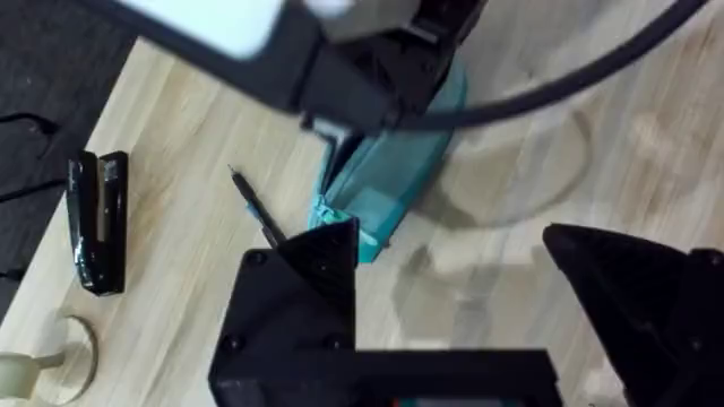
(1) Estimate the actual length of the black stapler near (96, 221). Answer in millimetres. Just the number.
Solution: 167
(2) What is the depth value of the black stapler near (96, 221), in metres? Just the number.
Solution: 0.499
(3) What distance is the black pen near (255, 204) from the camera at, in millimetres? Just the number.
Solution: 463
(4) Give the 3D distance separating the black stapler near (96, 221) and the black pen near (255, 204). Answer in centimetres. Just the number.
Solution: 20.5
